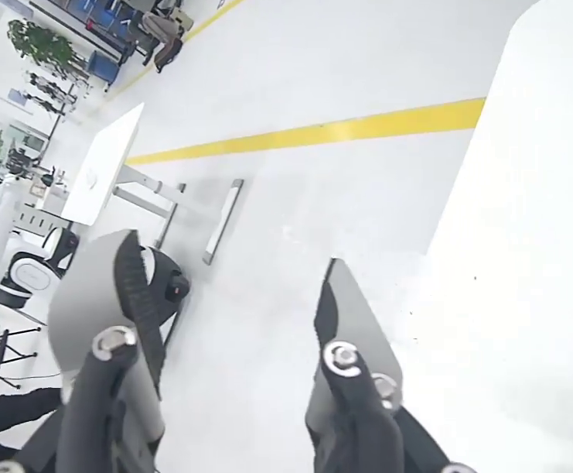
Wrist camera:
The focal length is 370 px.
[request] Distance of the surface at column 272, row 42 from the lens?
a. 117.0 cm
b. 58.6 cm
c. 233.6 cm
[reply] c.
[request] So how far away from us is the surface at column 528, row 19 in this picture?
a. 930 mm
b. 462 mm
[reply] b.
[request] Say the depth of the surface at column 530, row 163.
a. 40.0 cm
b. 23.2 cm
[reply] a.
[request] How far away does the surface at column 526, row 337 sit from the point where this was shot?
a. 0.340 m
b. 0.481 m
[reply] a.
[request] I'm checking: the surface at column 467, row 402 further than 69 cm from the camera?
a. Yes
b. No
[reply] b.
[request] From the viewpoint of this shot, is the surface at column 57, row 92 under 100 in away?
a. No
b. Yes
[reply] a.
